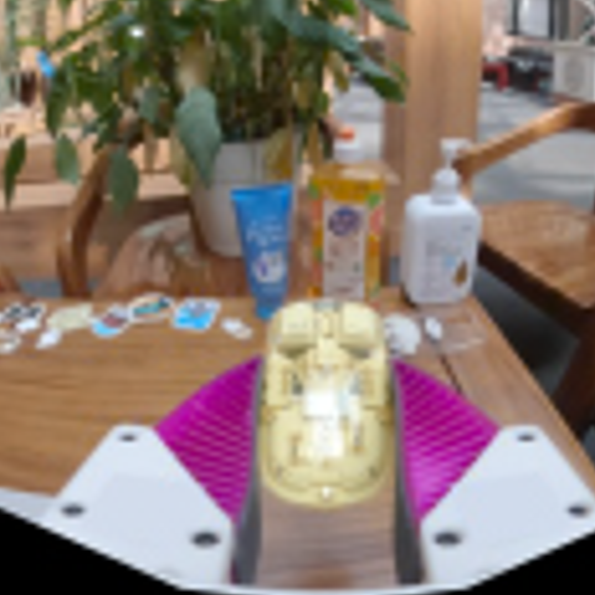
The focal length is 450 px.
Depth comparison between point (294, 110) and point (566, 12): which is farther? point (566, 12)
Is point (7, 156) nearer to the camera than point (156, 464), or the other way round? point (156, 464)
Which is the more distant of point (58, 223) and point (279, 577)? point (58, 223)
